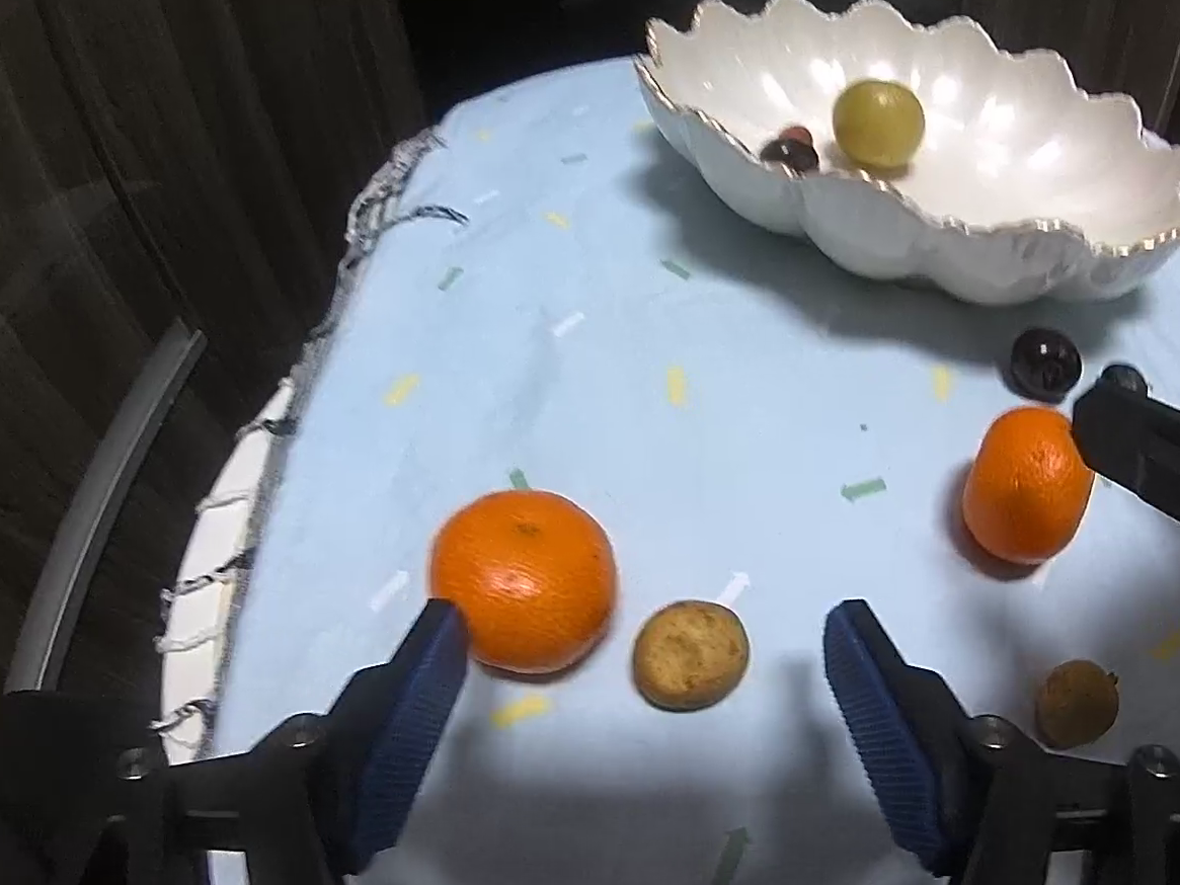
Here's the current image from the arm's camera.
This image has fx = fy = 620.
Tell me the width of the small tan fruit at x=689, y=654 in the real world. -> around 26 mm
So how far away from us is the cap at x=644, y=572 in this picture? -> I can't spot any cap.
